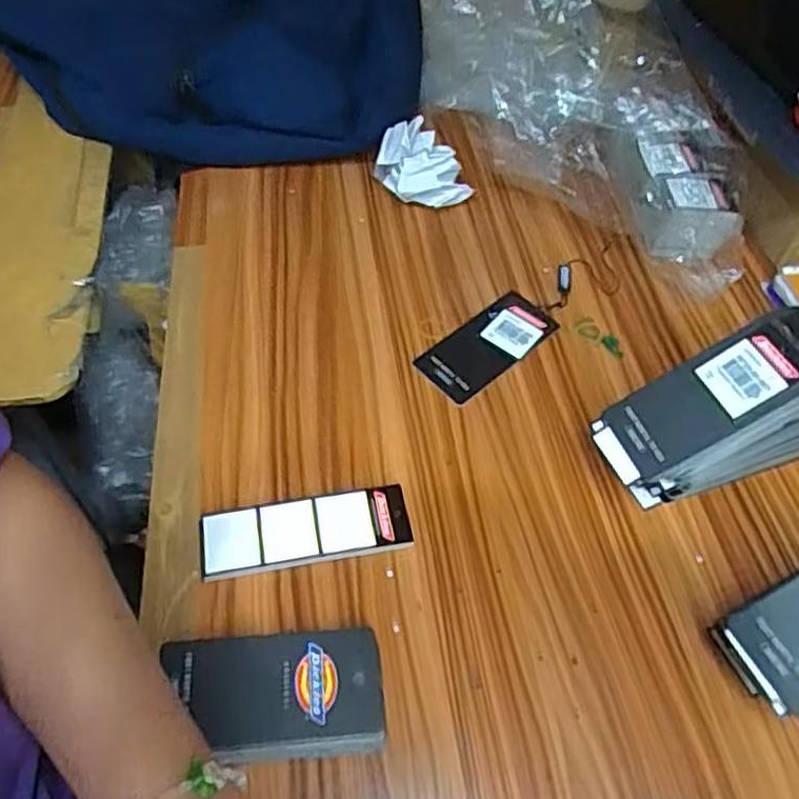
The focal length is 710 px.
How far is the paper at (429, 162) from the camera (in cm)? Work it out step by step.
Opposite edges: (388, 129), (459, 204)
True size ≈ 8.8 cm
Apparent size = √((459 - 388)² + (204 - 129)²) = 103 px
Depth = focal length · true size / apparent size = 710 · 8.8 / 103 = 60.7 cm
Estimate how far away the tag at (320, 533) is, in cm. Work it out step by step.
Opposite edges: (200, 548), (408, 514)
True size ≈ 12.4 cm
Apparent size = √((408 - 200)² + (548 - 514)²) = 211 px
Depth = focal length · true size / apparent size = 710 · 12.4 / 211 = 41.7 cm
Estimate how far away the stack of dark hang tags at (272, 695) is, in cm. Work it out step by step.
Opposite edges: (167, 677), (381, 660)
True size ≈ 10.7 cm
Apparent size = √((381 - 167)² + (677 - 660)²) = 215 px
Depth = focal length · true size / apparent size = 710 · 10.7 / 215 = 35.3 cm
